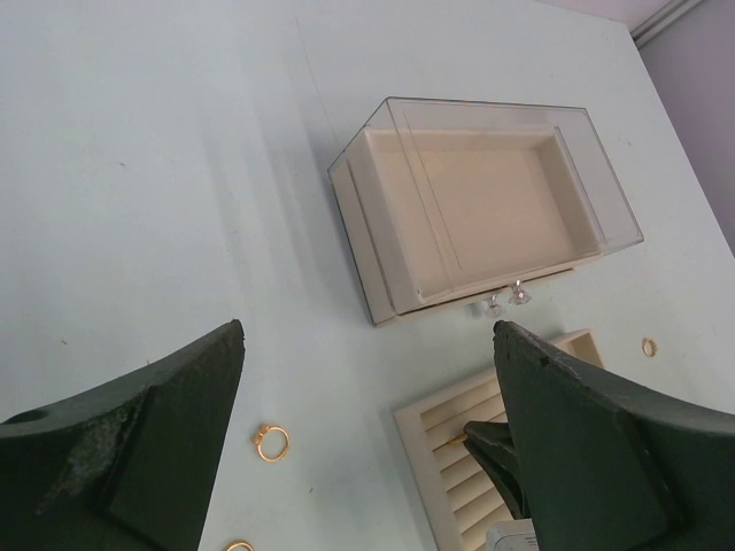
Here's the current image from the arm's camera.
The box at (467, 198) lies ahead of the gripper tips, along the gripper axis, by 0.22 m.
The left/right gap between the gripper fingers and the box at (467, 198) measures 0.09 m to the right.
